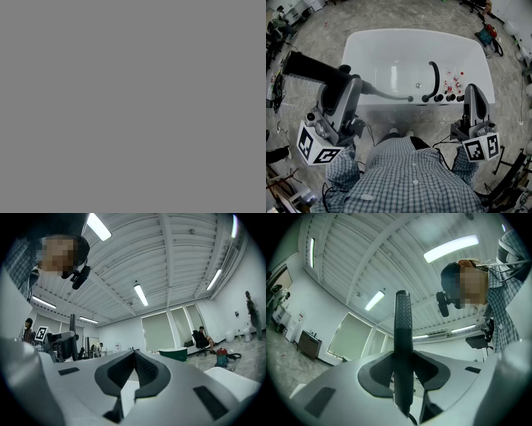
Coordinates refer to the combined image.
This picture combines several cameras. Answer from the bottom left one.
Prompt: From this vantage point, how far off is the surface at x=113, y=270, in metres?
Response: 1.341 metres

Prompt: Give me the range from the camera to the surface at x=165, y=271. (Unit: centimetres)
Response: 149.4 centimetres

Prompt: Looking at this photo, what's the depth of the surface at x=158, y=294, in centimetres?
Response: 244.6 centimetres

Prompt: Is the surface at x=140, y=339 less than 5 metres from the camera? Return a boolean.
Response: true

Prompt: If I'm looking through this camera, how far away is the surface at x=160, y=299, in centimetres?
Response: 274.1 centimetres

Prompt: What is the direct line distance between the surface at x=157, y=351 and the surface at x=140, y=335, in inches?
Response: 47.5 inches

